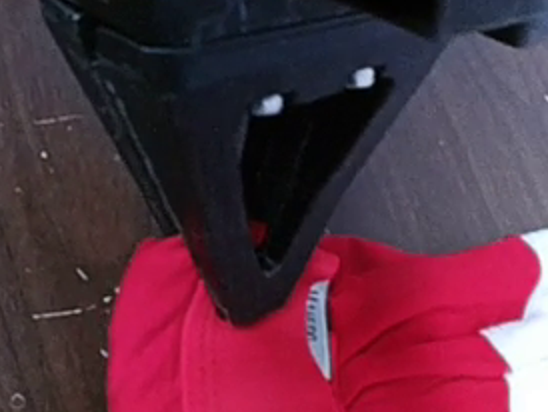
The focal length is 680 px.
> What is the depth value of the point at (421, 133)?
approx. 24 cm
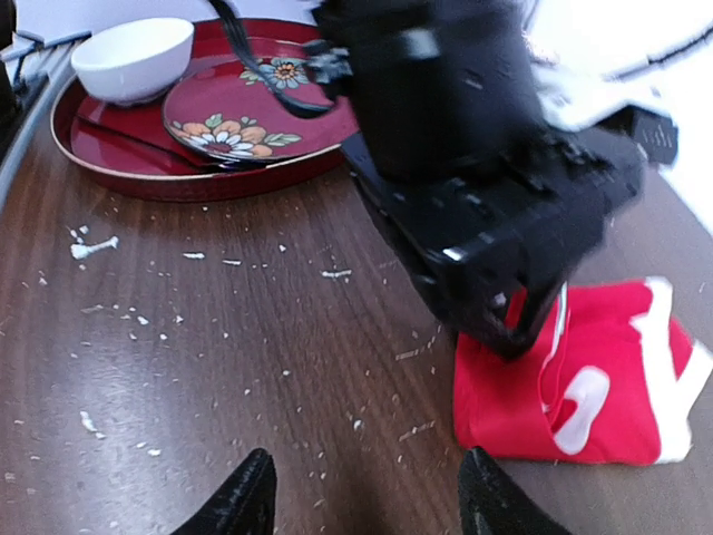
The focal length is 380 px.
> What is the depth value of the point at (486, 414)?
approx. 14 cm
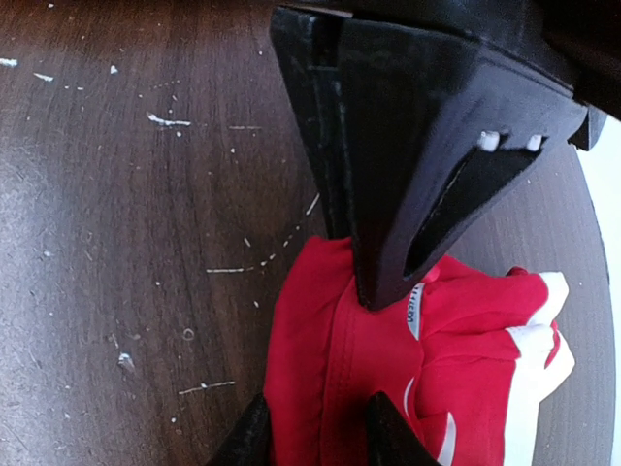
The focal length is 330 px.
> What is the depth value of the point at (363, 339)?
approx. 9 cm
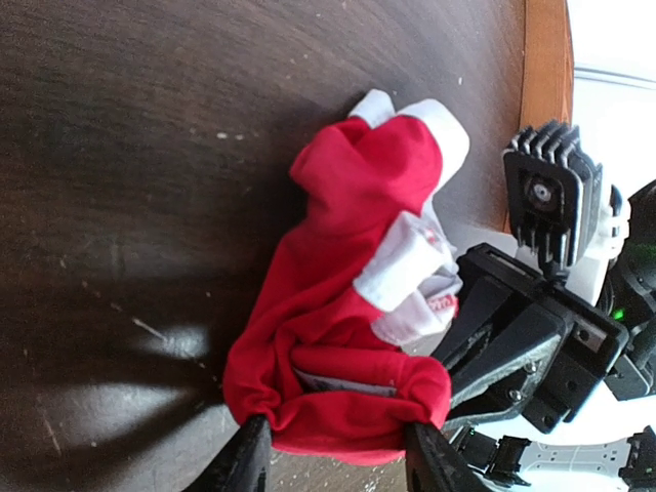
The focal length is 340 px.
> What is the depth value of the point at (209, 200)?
approx. 8 cm
